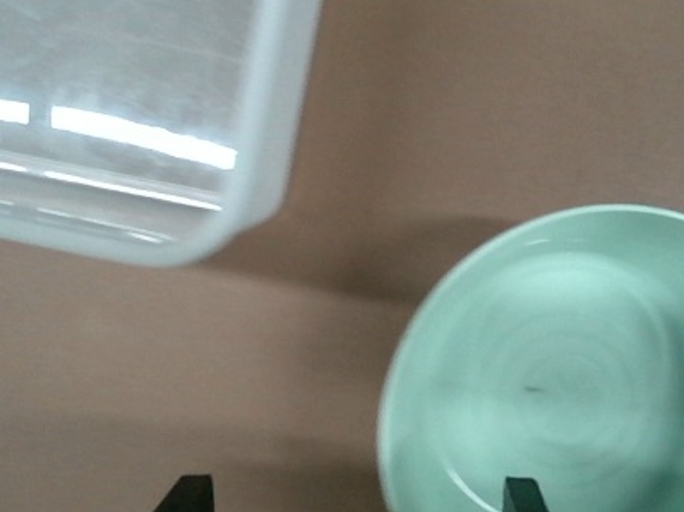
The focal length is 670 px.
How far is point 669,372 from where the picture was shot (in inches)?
7.97

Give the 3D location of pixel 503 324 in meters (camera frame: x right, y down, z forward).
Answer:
(0.051, 0.022, 0.205)

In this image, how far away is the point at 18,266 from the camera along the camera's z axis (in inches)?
8.35

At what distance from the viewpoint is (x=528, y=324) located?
8.05 inches

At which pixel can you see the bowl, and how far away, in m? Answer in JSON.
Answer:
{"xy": [614, 392], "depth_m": 0.204}

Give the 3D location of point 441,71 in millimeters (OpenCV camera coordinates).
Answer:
(31, -57, 205)

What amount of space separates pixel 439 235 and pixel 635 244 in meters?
0.058

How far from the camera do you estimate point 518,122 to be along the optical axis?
204 millimetres

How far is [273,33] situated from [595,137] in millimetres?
103

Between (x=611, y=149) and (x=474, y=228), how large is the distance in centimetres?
5.0

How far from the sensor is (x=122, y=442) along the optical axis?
212 millimetres

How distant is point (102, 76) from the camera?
21.0 cm

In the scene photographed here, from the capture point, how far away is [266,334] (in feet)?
0.686

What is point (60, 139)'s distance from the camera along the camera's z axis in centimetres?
21.1

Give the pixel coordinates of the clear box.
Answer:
[66, 33]

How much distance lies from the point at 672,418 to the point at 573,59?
0.388 ft
